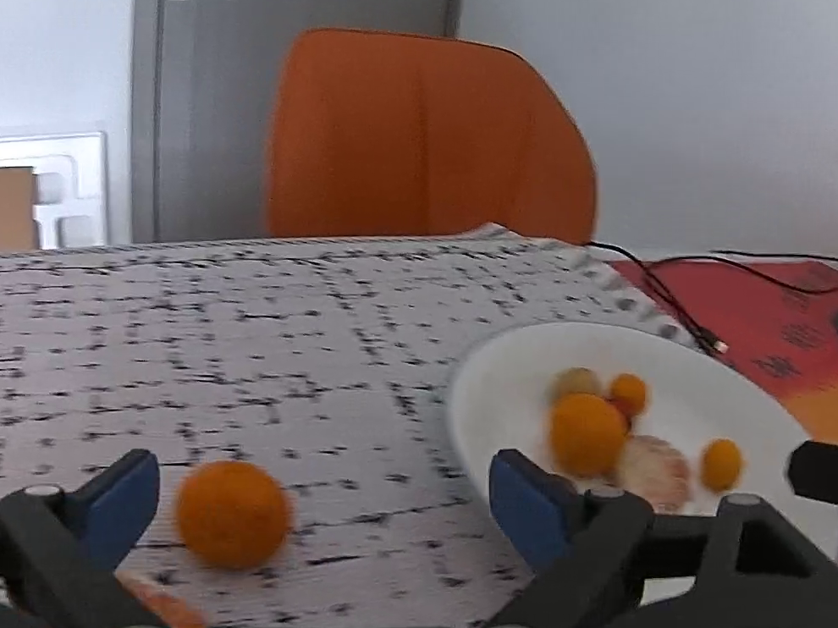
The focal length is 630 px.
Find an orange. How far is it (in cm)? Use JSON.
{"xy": [232, 514], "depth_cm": 21.1}
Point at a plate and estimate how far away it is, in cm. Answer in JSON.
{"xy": [500, 384], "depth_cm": 30.4}
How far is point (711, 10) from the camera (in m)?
0.839
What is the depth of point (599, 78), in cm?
115.3
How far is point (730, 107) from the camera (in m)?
0.847
